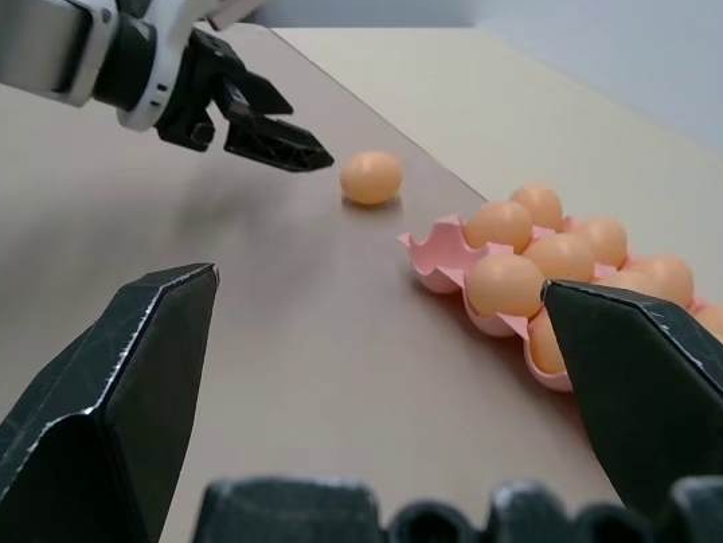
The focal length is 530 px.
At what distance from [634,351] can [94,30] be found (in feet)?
0.908

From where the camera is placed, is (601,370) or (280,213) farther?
(280,213)

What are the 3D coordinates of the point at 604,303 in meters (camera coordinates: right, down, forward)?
(0.038, 0.005, 0.084)

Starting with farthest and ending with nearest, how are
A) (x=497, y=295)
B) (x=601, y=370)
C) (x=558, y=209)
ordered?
(x=558, y=209) → (x=497, y=295) → (x=601, y=370)

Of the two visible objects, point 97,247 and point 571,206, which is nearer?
point 97,247

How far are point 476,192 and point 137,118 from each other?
27.1 cm

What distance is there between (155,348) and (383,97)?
0.553 meters

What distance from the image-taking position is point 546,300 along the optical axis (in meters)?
0.103

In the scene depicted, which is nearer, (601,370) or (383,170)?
(601,370)

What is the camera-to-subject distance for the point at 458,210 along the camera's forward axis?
1.375 ft

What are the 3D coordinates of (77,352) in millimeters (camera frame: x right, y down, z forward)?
(-35, 10, 63)

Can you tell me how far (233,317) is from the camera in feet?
0.961

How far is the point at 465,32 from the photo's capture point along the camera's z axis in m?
0.865

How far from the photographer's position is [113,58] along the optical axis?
10.49 inches

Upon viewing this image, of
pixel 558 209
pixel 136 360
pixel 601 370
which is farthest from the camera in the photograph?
pixel 558 209

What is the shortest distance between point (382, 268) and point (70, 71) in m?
0.209

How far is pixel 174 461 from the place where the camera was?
7.5cm

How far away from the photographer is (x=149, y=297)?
7.3cm

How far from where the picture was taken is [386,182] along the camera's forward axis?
0.385 meters

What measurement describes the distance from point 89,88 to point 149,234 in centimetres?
9.7

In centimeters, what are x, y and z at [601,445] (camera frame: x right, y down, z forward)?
(3.7, 2.7, 8.4)

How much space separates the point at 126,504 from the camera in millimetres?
63

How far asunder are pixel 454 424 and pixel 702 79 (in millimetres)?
584
